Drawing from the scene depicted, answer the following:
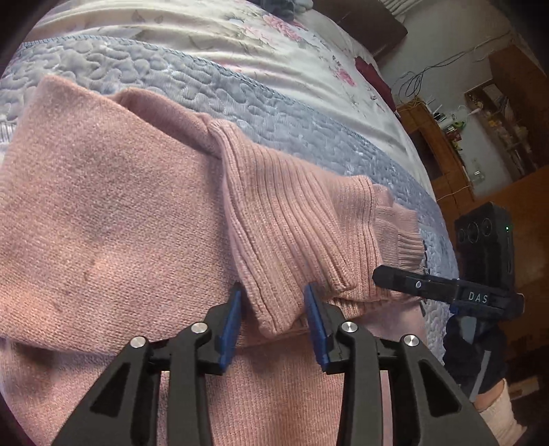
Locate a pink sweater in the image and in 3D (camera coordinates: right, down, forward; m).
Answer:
(103, 213), at (-0.088, -0.010, 0.081)

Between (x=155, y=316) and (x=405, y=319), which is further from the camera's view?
(x=405, y=319)

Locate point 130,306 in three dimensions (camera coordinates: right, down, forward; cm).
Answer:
(-6.9, 3.5, 8.0)

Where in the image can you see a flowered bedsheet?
(213, 38)

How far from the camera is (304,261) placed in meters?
0.13

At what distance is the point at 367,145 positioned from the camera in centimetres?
35.3

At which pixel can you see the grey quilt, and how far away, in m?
[240, 93], 0.210 m

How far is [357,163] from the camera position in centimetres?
30.7

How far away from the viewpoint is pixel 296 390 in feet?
0.40

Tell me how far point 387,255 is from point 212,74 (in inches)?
11.94

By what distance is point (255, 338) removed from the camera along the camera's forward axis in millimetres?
116

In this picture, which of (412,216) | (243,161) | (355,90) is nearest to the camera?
(243,161)

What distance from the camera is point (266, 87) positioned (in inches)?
9.42

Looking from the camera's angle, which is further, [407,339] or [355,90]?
[355,90]

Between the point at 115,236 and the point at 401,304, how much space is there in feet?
1.01

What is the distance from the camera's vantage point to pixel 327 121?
30.1 centimetres

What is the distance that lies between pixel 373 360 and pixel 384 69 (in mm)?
2154

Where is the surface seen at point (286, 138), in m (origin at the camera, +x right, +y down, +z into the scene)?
(0.015, -0.113, 0.231)

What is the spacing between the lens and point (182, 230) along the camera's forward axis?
112 mm

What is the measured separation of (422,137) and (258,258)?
83.33 inches
